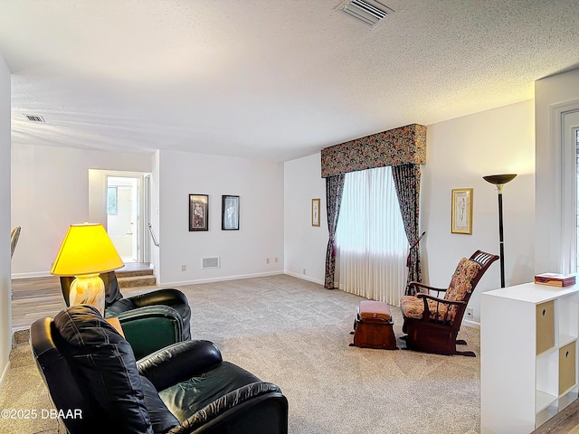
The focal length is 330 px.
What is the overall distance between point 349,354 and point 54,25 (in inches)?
142

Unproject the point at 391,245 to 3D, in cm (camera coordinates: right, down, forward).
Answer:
(159, 45, 518)

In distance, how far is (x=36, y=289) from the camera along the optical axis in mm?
5270

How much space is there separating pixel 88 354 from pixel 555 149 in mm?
3660

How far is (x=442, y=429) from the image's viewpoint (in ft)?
7.18

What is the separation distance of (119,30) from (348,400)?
311 centimetres

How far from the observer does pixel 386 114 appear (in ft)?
13.5

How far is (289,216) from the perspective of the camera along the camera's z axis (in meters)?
7.70

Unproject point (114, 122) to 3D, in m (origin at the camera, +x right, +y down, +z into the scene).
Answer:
(-2.40, -1.30, 4.55)

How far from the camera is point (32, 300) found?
4.63 meters

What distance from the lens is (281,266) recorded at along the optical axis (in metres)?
7.88

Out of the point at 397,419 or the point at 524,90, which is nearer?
the point at 397,419

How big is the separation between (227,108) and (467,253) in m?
3.47

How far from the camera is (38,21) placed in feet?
6.97

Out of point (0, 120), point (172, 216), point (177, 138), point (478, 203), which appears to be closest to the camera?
point (0, 120)

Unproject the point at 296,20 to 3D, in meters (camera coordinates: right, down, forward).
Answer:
(0.04, -1.25, 2.11)

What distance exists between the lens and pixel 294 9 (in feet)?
6.53

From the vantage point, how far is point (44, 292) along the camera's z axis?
5086 mm

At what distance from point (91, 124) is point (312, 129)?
10.2 ft

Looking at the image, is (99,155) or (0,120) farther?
(99,155)

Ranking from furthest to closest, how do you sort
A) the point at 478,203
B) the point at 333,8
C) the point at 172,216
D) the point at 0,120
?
the point at 172,216 → the point at 478,203 → the point at 0,120 → the point at 333,8

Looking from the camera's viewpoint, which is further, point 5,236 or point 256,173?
point 256,173

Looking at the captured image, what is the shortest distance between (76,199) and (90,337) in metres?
6.48
